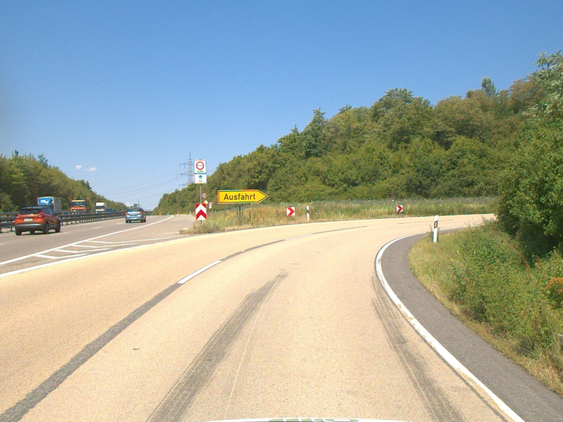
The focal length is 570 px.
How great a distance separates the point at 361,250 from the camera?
682 inches

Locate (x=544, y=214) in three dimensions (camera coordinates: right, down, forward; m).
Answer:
(6.18, 0.09, 13.32)

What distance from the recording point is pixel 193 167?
26706 millimetres

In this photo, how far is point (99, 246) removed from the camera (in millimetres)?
18107

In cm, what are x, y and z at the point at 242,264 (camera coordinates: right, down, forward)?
(-91, 119, 1326)

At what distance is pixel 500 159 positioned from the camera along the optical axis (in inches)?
819

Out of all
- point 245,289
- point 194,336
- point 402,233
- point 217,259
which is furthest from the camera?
point 402,233

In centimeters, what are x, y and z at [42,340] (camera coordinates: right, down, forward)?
(-259, 133, 617)

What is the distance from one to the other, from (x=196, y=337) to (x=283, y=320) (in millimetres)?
1477

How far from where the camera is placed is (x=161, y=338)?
6.28 meters

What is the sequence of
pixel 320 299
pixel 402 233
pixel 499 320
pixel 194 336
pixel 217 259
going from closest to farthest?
pixel 194 336
pixel 499 320
pixel 320 299
pixel 217 259
pixel 402 233

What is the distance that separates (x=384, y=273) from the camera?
12.4 m

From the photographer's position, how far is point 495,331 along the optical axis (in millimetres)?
6975

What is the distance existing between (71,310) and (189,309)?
63.3 inches

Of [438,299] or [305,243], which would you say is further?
[305,243]

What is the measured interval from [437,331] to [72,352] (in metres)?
4.18

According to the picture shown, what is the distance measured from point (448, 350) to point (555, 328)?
1.09 m

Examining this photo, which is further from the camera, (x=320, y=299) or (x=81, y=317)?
(x=320, y=299)

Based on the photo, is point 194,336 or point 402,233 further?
point 402,233

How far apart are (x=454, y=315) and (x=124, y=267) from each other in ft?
25.2

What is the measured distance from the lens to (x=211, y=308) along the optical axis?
26.3 feet

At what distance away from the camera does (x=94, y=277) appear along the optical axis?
11.0 m

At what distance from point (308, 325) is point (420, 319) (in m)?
1.64
